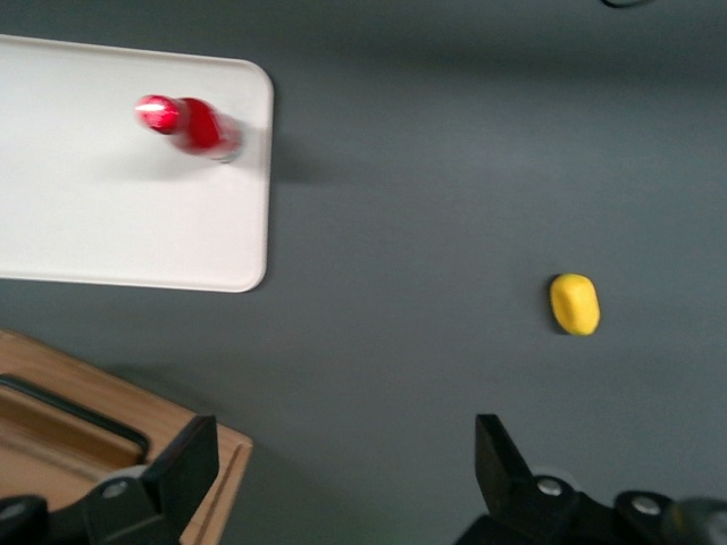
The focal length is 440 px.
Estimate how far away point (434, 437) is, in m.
0.600
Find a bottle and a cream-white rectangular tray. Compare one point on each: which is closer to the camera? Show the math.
Bottle: pixel (200, 131), depth ≈ 38.5 cm
Cream-white rectangular tray: pixel (105, 204), depth ≈ 51.4 cm
Depths: 38.5 < 51.4
Answer: bottle
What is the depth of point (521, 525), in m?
0.082
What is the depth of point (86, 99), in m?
0.492
